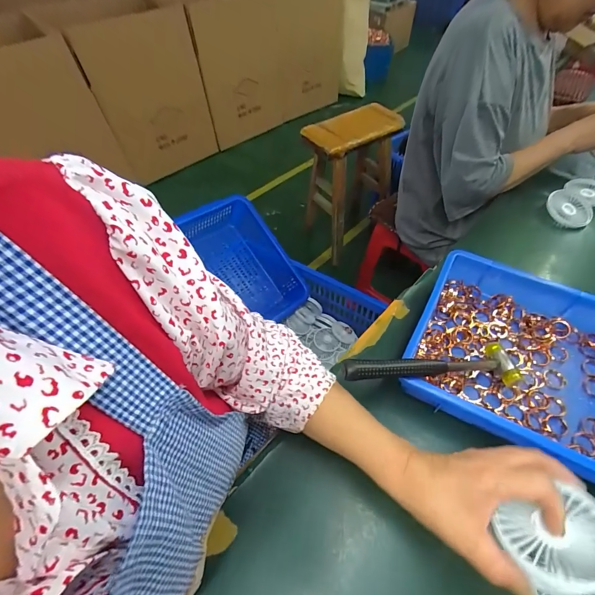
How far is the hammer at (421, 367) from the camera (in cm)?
40.0
